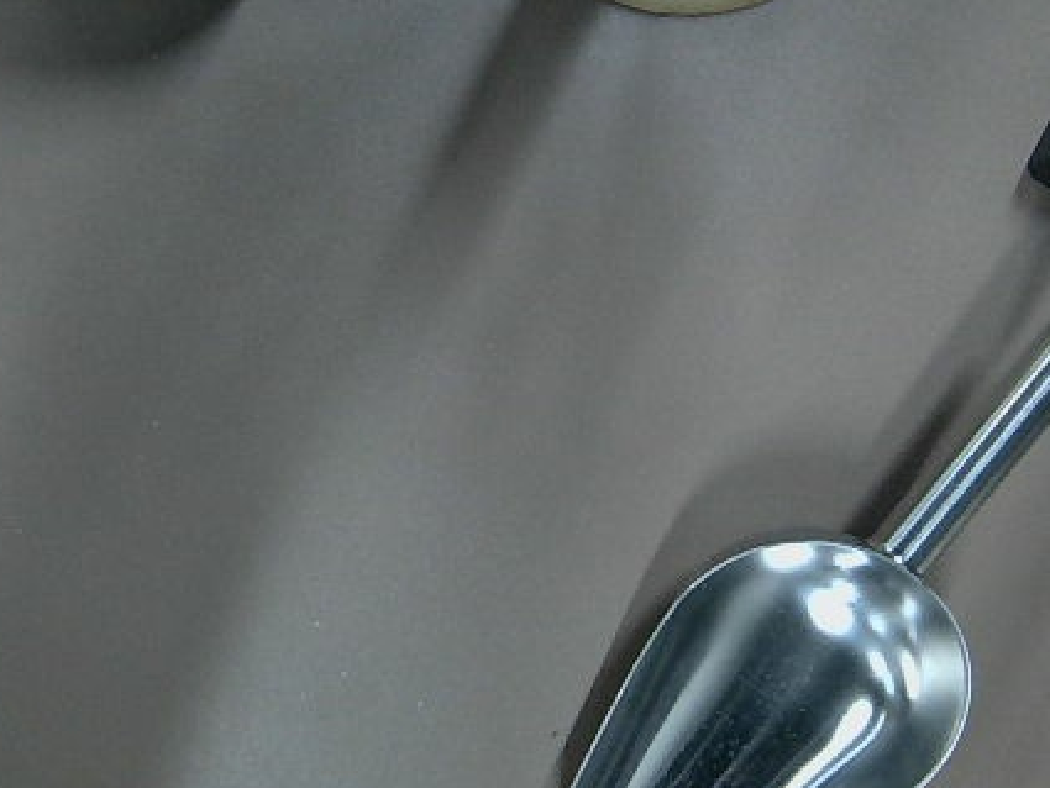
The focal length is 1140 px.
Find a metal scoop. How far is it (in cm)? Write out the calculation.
Pixel: (791, 700)
Opposite edges: (798, 538), (957, 734)
Apparent size = sqrt((957 - 798)^2 + (734 - 538)^2) = 252 px
Actual size ≈ 7.9 cm
Distance from the camera = focal length * actual size / apparent size = 1140 * 7.9 / 252 = 35.7 cm
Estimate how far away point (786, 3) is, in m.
0.376
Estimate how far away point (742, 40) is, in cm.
37.5
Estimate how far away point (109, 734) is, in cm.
37.0
